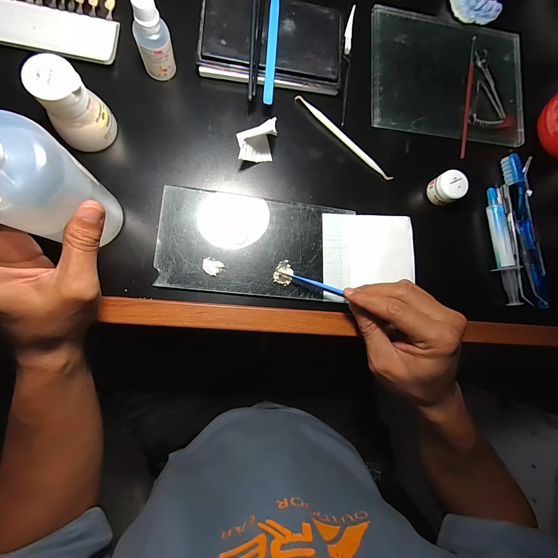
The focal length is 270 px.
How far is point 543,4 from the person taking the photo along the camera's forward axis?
40.0cm

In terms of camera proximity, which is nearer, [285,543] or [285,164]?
[285,543]

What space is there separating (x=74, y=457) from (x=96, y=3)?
0.440 m

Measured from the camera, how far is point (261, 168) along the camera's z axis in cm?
29.3

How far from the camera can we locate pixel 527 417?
2.732 feet

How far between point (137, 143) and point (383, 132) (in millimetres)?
270

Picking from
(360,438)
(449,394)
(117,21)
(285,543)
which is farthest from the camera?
(360,438)

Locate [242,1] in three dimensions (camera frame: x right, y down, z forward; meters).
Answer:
(-0.038, -0.289, 0.283)

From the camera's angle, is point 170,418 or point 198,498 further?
point 170,418

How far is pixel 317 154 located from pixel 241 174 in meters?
0.088

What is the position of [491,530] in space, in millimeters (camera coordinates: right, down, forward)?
(212, 251, 278)

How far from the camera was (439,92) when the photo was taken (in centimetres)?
32.8

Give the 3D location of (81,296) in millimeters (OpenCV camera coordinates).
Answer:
(-134, 12, 185)

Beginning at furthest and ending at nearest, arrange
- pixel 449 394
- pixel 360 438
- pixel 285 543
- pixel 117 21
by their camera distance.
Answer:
pixel 360 438
pixel 117 21
pixel 449 394
pixel 285 543

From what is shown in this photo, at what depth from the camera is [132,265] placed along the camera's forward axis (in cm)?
26.3

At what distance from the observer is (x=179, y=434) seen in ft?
1.627

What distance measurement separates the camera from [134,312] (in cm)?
25.7

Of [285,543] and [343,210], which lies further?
[343,210]

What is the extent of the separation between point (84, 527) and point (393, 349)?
339 millimetres

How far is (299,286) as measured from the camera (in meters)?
0.287

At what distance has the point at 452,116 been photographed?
32.8 centimetres

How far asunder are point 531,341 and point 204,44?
48.3 centimetres

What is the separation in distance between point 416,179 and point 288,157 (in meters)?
0.155
